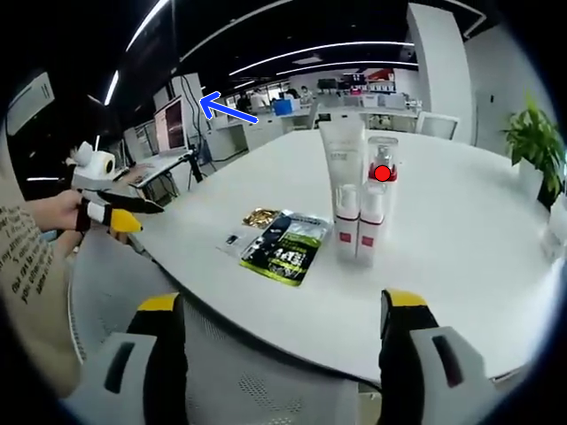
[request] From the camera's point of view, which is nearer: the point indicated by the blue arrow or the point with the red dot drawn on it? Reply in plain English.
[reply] The nearer one is the point with the red dot drawn on it.
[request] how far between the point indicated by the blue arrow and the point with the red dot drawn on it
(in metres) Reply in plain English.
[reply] I'd say 4.99 m.
